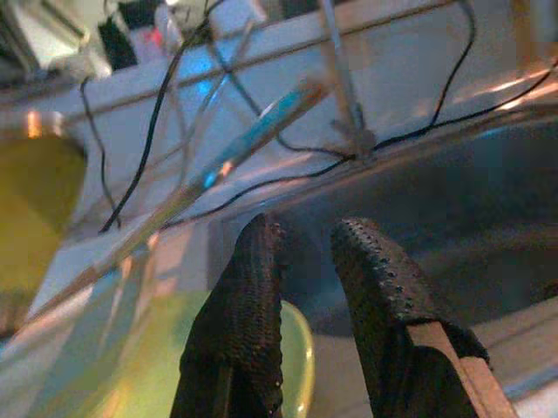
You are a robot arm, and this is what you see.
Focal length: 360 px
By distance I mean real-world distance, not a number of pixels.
need distance pixel (425,233) to pixel (405,232)
Roughly is fine. Tell me briefly.
30 millimetres or so.
Need depth of pixel (422,132) from the camera. Roughly is fine. Answer in a sentence.
I'd estimate 597 millimetres.
What's the range from the camera to pixel (425,233)? Roughly is fine. Tell me briefly.
525 millimetres from the camera.
Report the depth value at pixel (197,109). Roughly is fine. Tell me briefly.
Roughly 523 millimetres.
